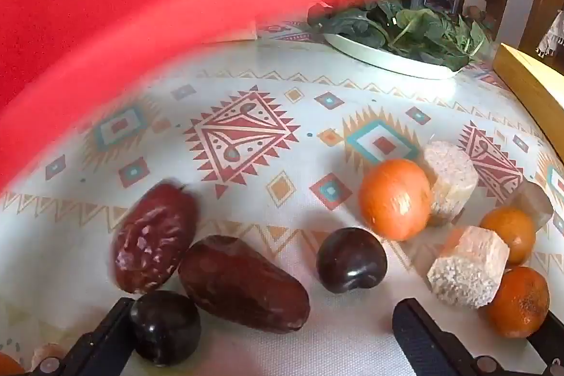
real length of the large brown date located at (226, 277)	46 millimetres
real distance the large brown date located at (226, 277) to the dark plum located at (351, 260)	45 millimetres
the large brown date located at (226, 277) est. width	24 millimetres
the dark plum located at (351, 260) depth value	103 millimetres
